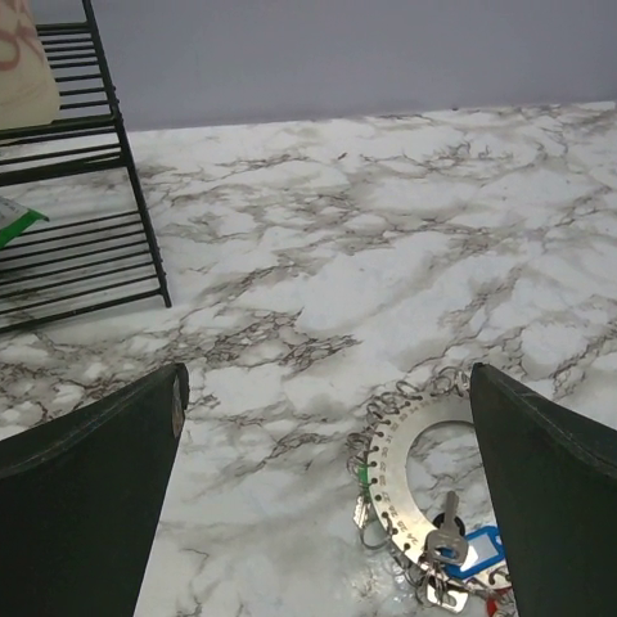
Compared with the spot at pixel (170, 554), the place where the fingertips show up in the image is higher.
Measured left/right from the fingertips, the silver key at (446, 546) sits 6.6 cm right.
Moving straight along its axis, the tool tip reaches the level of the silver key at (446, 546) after 0.7 cm.
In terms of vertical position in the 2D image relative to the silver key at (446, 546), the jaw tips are further up.
